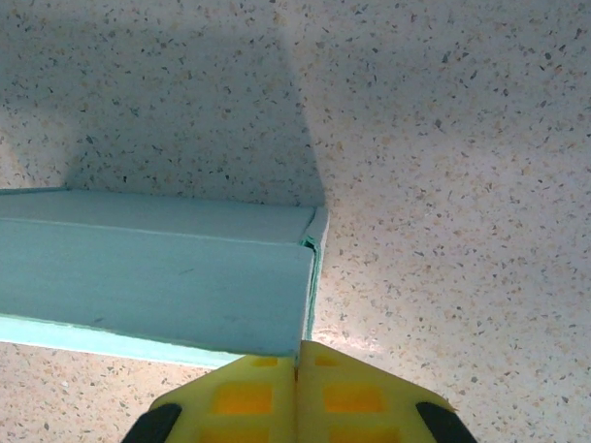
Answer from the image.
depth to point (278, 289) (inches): 3.9
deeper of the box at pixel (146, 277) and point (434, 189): point (434, 189)
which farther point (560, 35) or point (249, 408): point (560, 35)
